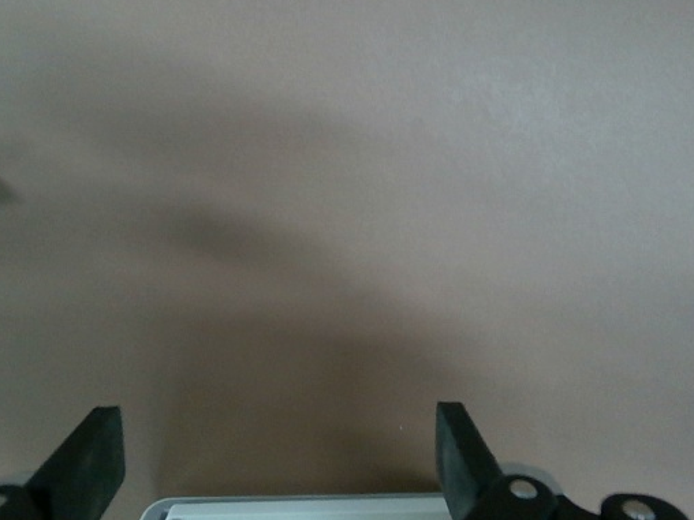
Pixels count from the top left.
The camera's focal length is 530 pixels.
L/R offset to the shallow white tray-like drawer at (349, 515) from the tips, in cm? Positive means right.
=> 3.2
How far ahead along the tool axis is the shallow white tray-like drawer from the TCP, in cm?
=> 16.6
